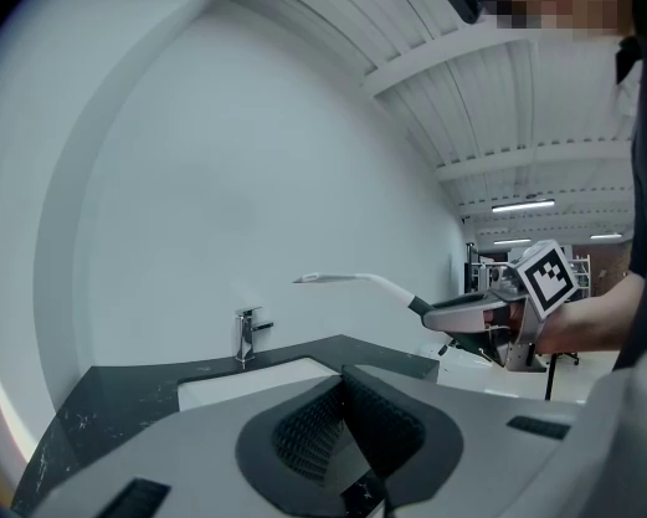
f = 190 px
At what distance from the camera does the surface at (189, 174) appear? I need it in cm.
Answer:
I'd estimate 52.8 cm.
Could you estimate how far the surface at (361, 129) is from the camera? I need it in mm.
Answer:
1227 mm or so.
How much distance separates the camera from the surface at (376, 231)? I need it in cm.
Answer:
Around 120.6 cm.
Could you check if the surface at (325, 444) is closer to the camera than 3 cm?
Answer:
nope
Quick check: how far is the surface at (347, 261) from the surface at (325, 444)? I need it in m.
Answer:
Around 0.926 m.
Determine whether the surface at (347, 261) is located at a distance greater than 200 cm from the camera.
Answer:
nope
